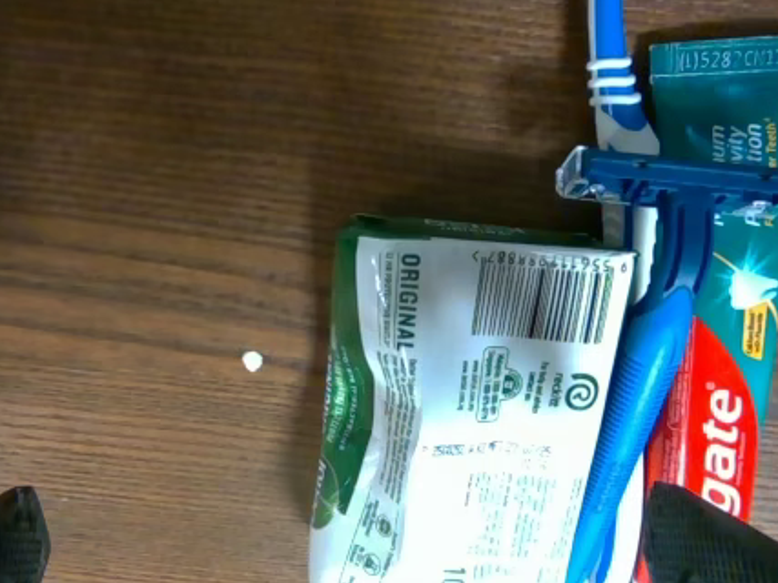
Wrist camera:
Swiping the toothpaste tube located at (738, 88) toward the gripper: left or right, from the camera's view? Left
Was the camera aimed too far left to have the blue razor located at (693, 190) centred? Yes
Which way should the camera turn, left or right, for the toothpaste tube located at (738, 88) to still be visible after whatever is at the centre of the current view has left the frame? Right
